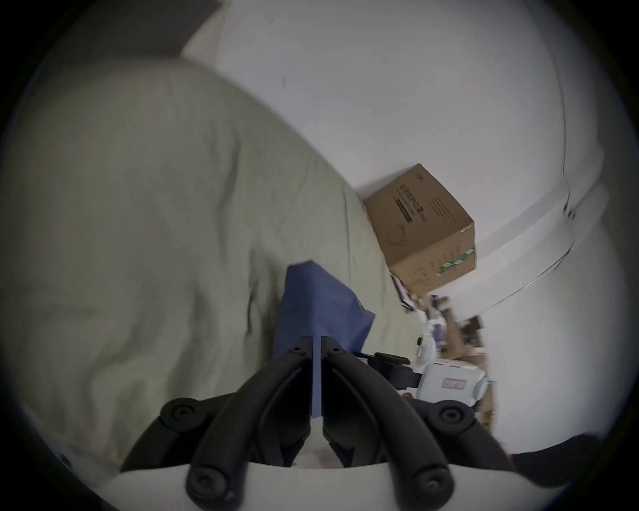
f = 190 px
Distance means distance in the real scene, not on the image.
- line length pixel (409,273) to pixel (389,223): 305 millimetres
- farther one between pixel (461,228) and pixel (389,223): pixel (389,223)
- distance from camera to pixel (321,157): 889 millimetres
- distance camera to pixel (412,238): 887 millimetres
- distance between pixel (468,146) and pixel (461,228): 795 millimetres
